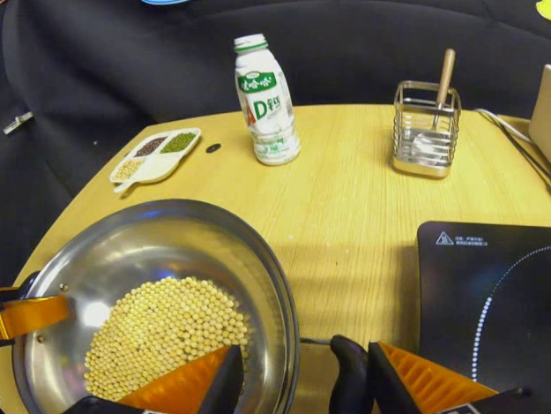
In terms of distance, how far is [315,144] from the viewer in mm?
430

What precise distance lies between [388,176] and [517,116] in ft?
1.740

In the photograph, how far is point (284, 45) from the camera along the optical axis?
531 millimetres

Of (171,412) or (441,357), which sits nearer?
(171,412)

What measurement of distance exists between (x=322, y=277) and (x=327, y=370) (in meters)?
0.095

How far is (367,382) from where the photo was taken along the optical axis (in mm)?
108

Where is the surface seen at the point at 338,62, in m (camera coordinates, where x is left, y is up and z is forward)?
(-0.132, 0.367, 0.542)

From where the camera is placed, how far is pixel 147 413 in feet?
0.202

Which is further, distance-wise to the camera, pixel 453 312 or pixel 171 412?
pixel 453 312

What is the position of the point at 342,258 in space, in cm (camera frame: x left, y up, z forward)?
(-6.3, -5.4, 25.7)

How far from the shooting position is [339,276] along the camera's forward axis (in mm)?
242

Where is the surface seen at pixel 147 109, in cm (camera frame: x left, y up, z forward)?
(35.4, 30.8, 68.2)

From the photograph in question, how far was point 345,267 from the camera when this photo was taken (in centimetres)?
24.8

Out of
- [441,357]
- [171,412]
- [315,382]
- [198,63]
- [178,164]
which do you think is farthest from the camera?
[198,63]

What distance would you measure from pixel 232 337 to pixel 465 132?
47.0cm

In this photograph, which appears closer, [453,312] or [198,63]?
[453,312]

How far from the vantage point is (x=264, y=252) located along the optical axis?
0.572 feet

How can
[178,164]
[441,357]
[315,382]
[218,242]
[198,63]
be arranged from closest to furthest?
[441,357] < [315,382] < [218,242] < [178,164] < [198,63]

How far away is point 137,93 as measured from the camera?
64.1 cm

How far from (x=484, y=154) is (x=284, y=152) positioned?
0.299 meters

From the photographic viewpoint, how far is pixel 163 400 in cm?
7.8

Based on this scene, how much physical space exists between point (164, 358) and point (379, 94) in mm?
672

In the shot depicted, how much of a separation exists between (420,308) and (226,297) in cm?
15.2
